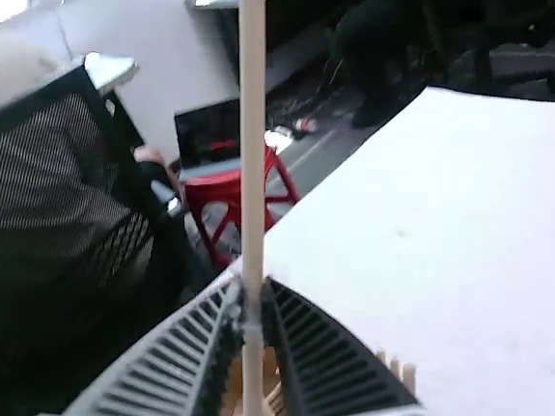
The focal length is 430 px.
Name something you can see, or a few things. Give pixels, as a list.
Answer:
- dark mesh chair (52,189)
- red stool (230,203)

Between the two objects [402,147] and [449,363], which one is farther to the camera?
[402,147]

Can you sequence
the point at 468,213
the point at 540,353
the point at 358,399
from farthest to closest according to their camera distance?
the point at 468,213 → the point at 540,353 → the point at 358,399

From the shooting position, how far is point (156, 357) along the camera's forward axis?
0.305 feet

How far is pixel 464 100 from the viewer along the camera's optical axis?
0.692m

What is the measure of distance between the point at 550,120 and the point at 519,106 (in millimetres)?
54

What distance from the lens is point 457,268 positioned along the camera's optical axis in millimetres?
467

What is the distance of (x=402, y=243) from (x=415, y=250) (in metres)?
0.018

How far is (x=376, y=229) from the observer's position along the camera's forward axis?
547mm

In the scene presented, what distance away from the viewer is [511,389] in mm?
363

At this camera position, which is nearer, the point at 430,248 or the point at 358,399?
the point at 358,399

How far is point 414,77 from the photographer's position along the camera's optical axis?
1985 mm

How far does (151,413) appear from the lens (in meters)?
0.080

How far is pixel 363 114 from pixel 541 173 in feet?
5.365

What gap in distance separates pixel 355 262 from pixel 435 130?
27.0 cm

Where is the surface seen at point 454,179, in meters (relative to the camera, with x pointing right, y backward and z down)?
(0.230, -0.571, -0.038)

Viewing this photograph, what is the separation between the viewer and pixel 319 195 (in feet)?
2.073

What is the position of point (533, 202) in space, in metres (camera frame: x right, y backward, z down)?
(0.292, -0.502, -0.007)
